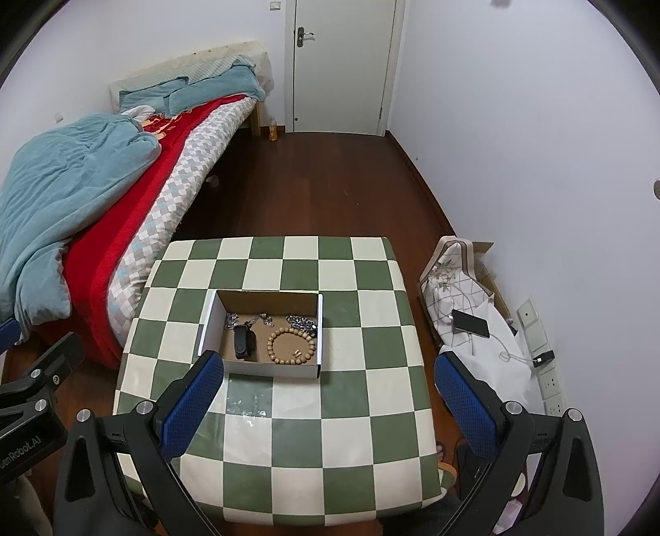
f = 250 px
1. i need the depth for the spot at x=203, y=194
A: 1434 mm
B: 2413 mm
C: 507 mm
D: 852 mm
A: 1434 mm
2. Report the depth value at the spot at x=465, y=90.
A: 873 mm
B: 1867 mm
A: 873 mm
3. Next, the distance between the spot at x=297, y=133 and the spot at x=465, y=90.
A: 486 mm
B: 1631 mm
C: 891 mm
B: 1631 mm
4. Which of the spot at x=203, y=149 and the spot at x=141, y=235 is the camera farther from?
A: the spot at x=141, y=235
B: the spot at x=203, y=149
B: the spot at x=203, y=149
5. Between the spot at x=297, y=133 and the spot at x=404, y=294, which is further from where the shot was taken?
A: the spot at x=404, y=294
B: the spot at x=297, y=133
B: the spot at x=297, y=133
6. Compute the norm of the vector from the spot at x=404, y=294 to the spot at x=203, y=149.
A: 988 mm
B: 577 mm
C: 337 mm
A: 988 mm
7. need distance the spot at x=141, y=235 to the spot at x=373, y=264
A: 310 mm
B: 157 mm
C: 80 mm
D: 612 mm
D: 612 mm
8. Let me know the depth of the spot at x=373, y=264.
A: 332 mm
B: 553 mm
B: 553 mm
